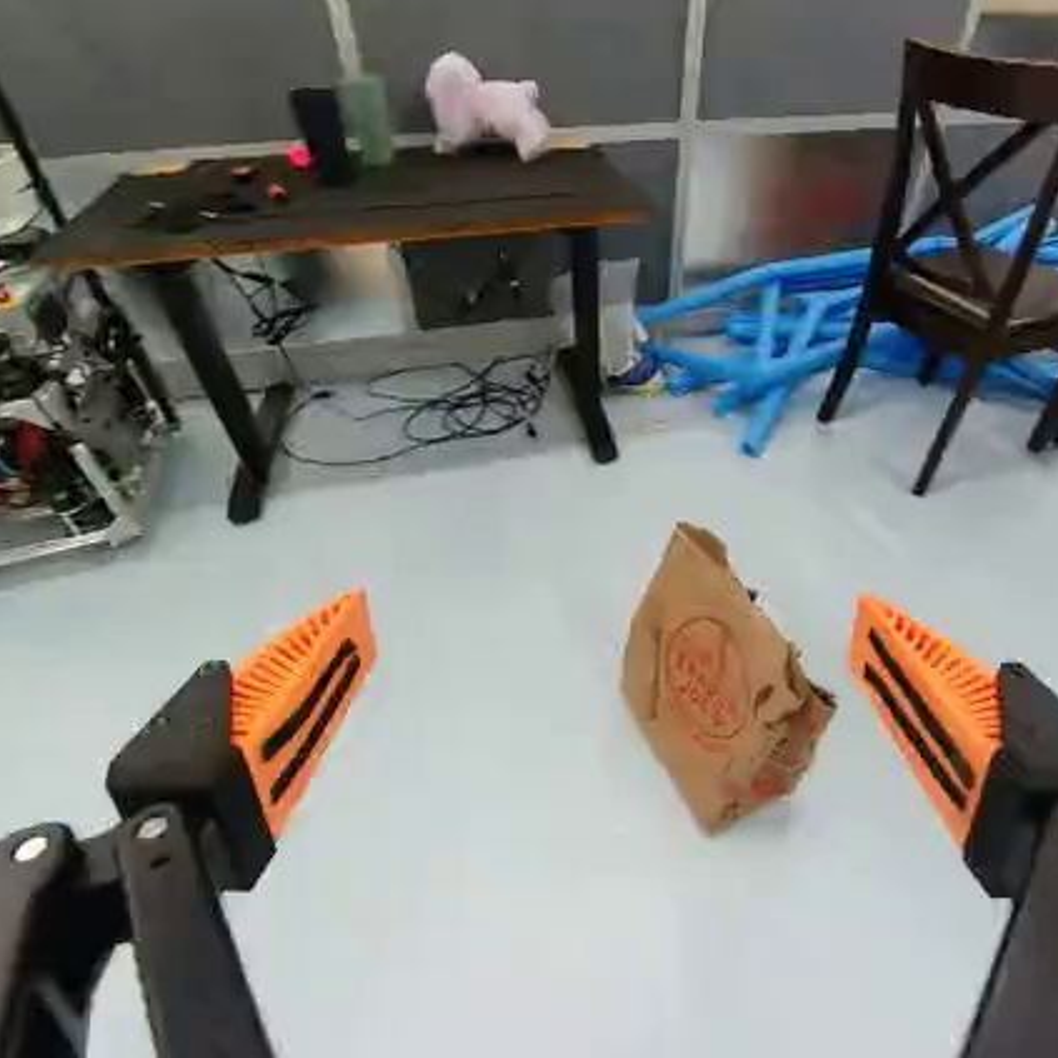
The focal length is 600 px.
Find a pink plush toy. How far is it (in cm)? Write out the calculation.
Position in the image: (483, 103)
Edges: (427, 101), (541, 112)
Size in pixels = √((541 − 427)² + (112 − 101)²) = 115 px
Real size ≈ 27.5 cm
Distance from the camera = focal length × real size ÷ size in pixels = 600 × 27.5 ÷ 115 = 143.5 cm
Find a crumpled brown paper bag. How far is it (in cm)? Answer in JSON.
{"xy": [721, 686], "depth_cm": 88.4}
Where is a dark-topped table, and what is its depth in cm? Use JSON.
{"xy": [416, 208], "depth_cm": 115.2}
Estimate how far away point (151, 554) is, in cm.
134.1
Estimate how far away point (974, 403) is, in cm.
181.3
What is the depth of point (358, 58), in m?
1.419
